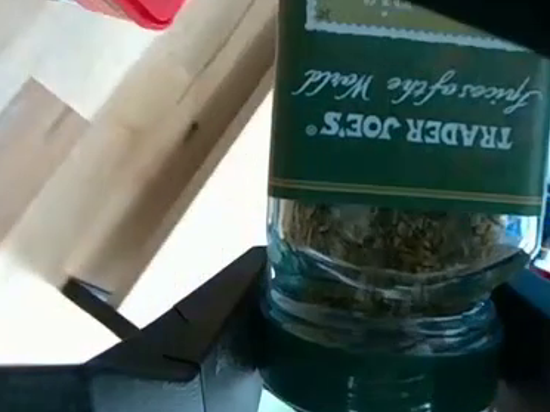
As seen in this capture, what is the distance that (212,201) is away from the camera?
0.330m

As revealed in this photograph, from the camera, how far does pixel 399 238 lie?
2.81 inches

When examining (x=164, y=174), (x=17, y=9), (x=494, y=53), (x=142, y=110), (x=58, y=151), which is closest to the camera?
(x=494, y=53)

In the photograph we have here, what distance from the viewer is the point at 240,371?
0.255 ft

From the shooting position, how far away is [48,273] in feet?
0.997

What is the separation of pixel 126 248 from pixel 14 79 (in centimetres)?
13.9

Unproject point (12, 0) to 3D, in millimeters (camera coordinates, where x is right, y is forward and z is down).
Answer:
(-121, 230, -95)

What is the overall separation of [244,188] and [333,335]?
28.5 centimetres

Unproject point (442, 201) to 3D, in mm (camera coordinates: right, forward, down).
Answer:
(25, 70, -1)

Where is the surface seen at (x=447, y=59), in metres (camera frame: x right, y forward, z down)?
(0.025, 0.067, -0.021)

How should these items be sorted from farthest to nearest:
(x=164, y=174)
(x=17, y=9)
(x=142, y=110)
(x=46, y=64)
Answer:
(x=164, y=174)
(x=142, y=110)
(x=46, y=64)
(x=17, y=9)

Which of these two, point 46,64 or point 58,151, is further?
point 58,151

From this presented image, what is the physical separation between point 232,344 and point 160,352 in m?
0.013

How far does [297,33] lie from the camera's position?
0.237 feet

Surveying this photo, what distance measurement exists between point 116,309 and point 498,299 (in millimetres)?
261

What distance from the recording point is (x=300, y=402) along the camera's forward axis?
0.075m

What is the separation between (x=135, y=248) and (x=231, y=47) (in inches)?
6.32

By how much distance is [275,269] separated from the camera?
8.3 centimetres

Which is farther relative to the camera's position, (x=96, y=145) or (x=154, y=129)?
(x=154, y=129)

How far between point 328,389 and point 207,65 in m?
0.301

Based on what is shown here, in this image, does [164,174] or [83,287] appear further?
[164,174]

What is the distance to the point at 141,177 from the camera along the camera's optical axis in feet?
1.090

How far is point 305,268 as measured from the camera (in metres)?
0.077
